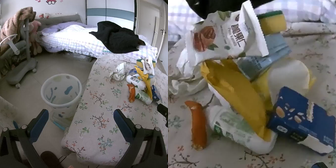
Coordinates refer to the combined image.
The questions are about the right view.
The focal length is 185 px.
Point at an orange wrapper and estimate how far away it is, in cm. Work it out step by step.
Position in the image: (199, 126)
Endpoints: (193, 101), (202, 149)
Size in the image = sqrt((202 - 193)**2 + (149 - 101)**2) = 49 px
Actual size ~ 6.7 cm
Distance = focal length * actual size / size in the image = 185 * 6.7 / 49 = 25.3 cm
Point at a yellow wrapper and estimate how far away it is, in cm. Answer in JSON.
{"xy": [236, 91], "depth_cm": 20.8}
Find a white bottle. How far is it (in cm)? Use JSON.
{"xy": [236, 128], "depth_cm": 23.9}
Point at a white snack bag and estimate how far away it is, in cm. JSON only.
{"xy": [229, 36], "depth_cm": 21.2}
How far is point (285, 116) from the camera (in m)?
0.21
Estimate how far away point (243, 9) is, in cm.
21.4
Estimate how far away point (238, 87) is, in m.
0.21
